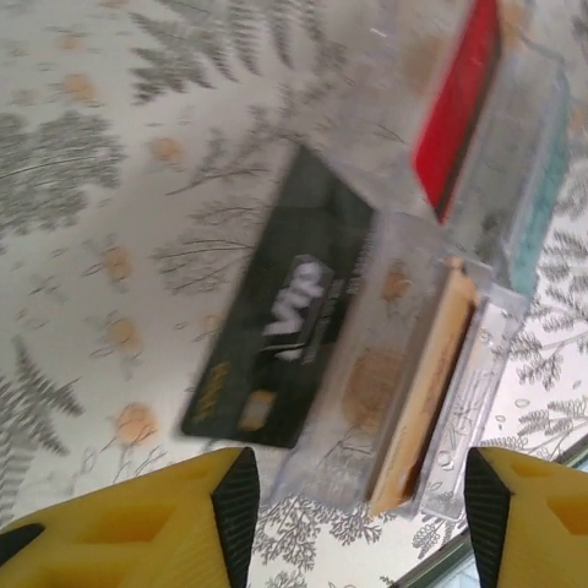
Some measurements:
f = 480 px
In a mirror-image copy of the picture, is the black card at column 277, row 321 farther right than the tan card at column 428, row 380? yes
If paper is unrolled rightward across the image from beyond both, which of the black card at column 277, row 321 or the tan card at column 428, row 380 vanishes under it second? the tan card
